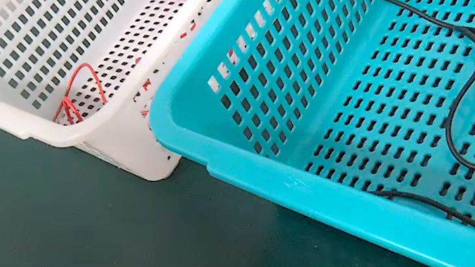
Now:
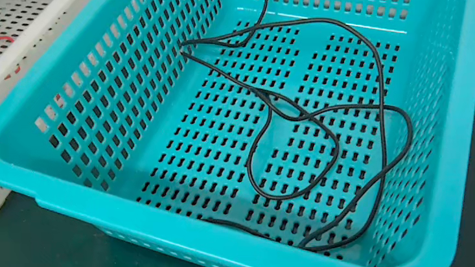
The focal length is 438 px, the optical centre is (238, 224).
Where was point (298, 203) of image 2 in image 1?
out of view
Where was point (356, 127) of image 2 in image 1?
out of view
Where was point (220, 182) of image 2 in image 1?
[408, 147]
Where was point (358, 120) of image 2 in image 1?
out of view
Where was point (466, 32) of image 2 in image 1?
out of view
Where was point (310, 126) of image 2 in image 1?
out of view
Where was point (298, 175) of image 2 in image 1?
out of view
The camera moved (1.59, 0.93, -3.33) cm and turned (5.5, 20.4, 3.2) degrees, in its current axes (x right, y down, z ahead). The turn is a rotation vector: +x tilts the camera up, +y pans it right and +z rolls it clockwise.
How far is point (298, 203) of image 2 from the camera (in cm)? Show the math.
Match in image 1: out of view, so can't triangulate
Depth ≈ 33.2 cm
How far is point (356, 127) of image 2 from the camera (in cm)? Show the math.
Match in image 1: out of view, so can't triangulate
Depth ≈ 36.7 cm
